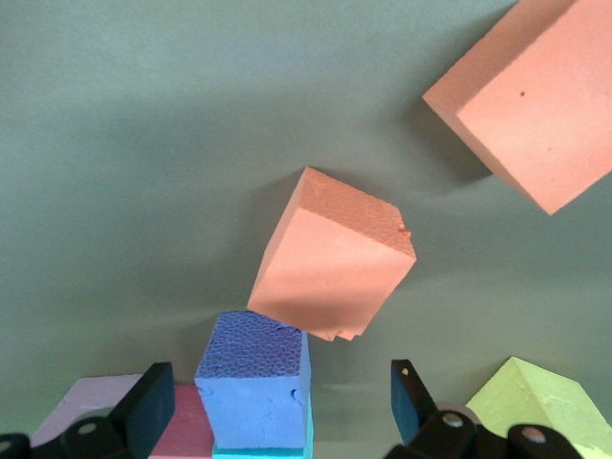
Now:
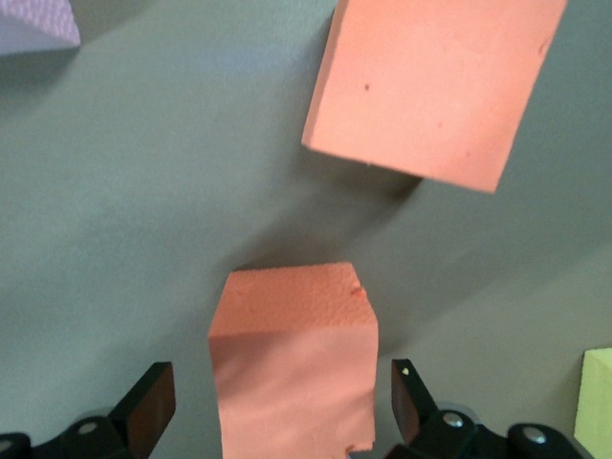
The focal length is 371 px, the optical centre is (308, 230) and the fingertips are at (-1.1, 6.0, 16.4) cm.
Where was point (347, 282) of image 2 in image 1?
[395, 221]
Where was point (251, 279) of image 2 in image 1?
[324, 182]
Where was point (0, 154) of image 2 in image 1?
out of view
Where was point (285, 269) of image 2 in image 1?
[349, 186]
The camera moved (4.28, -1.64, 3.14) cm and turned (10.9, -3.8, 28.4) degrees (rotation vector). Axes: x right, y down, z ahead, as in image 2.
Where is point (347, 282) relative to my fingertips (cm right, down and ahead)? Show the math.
Same point in image 1: (395, 221)
Lens distortion: small
Without the rotation = (395, 221) rotated by (-10.9, 3.8, -28.4) degrees = (423, 242)
Disparity in x = 423 − 347 = 76 px
Pixels from centre = 423 − 308 = 115 px
Depth = (focal length × move right − pixels from centre × move ahead) / disparity = (371 × 4.28 − 115 × 3.14) / 76 = (1587.88 − 361.1) / 76 = 1226.78 / 76 = 16.1 cm
Right of the camera = (x − centre x) × depth / focal length = (347 − 308) × 16.1 / 371 = 1.7 cm
Down from the camera = (y − centre y) × depth / focal length = (282 − 230) × 16.1 / 371 = 2.3 cm
From the fingertips = (right, down, depth) − fingertips = (1.7, 2.3, 16.1) − (-1.1, 6.0, 16.4) = (2.8, -3.7, -0.3) cm
Would the fingertips close on that exact spot? no
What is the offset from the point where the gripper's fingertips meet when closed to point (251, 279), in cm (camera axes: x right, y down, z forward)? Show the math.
Same point in image 1: (324, 182)
Lens distortion: small
Without the rotation = (324, 182) rotated by (-10.9, 3.8, -28.4) degrees = (340, 242)
Disparity in x = 340 − 251 = 89 px
Pixels from centre = 340 − 308 = 32 px
Depth = (focal length × move right − pixels from centre × move ahead) / disparity = (371 × 4.28 − 32 × 3.14) / 89 = (1587.88 − 100.48) / 89 = 1487.4 / 89 = 16.7 cm
Right of the camera = (x − centre x) × depth / focal length = (251 − 308) × 16.7 / 371 = -2.6 cm
Down from the camera = (y − centre y) × depth / focal length = (279 − 230) × 16.7 / 371 = 2.2 cm
From the fingertips = (right, down, depth) − fingertips = (-2.6, 2.2, 16.7) − (-1.1, 6.0, 16.4) = (-1.5, -3.8, 0.3) cm
Would the fingertips close on that exact spot? no
